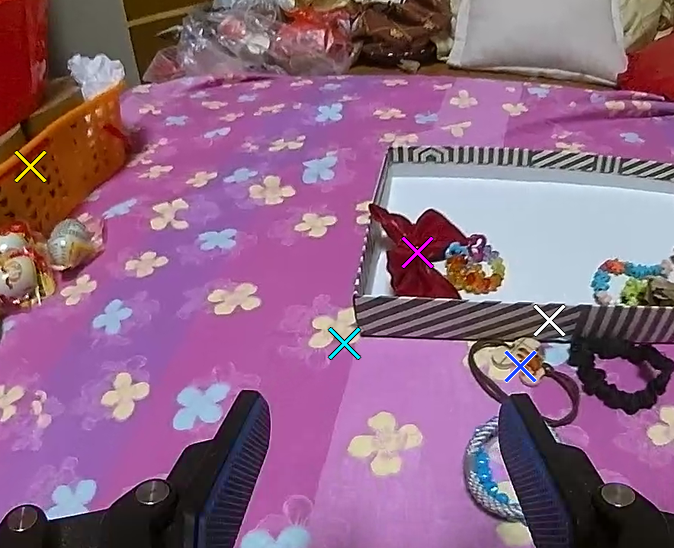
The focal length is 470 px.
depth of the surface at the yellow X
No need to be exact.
17 in
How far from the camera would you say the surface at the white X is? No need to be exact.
11 in
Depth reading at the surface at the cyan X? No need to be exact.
12 in
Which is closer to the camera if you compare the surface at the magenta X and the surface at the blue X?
The surface at the blue X
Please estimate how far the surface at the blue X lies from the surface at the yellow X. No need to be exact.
21 in
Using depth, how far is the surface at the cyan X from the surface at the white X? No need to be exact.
5 in
